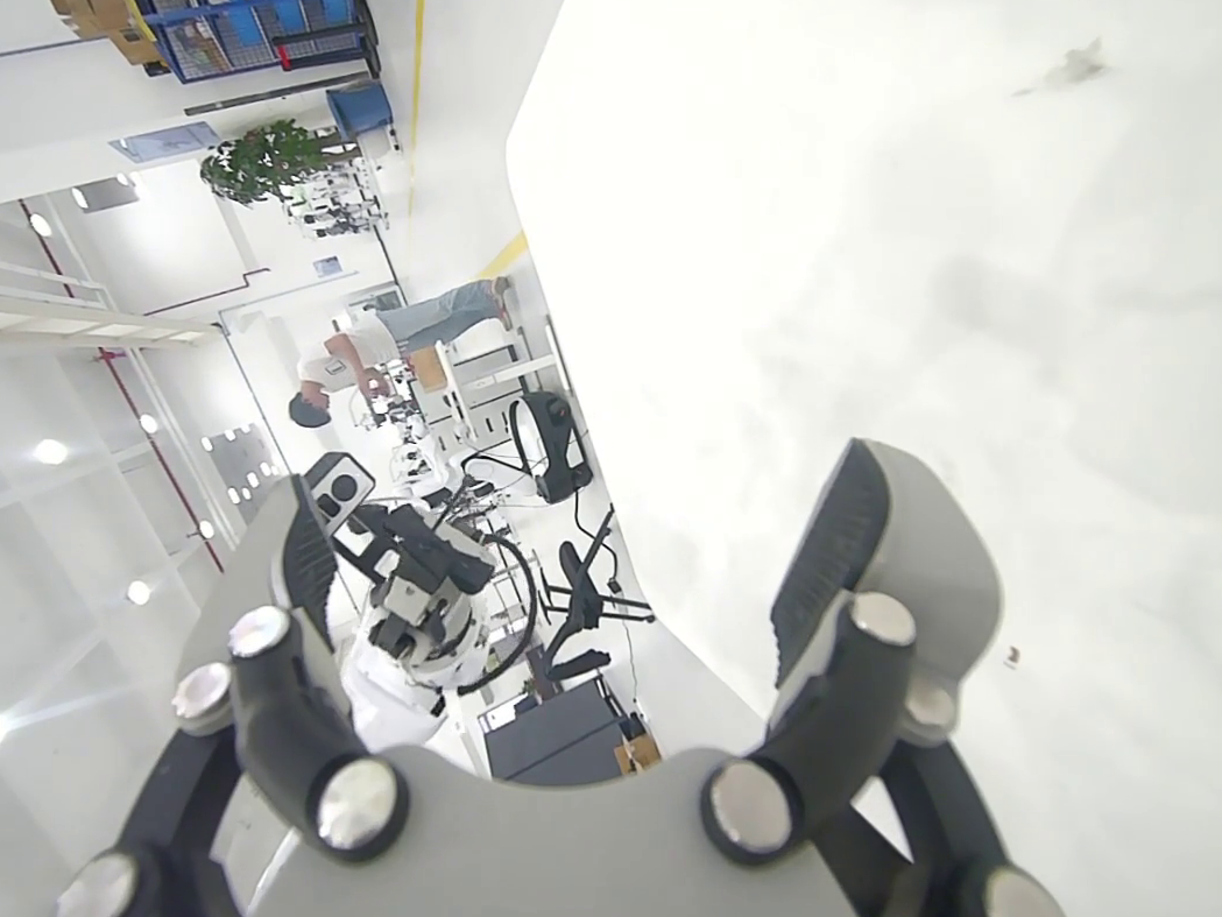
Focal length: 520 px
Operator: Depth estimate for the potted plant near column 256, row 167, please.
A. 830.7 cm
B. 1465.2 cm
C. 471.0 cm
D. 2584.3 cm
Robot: C
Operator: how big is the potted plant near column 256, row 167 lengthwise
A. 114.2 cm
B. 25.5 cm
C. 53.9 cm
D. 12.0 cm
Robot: A
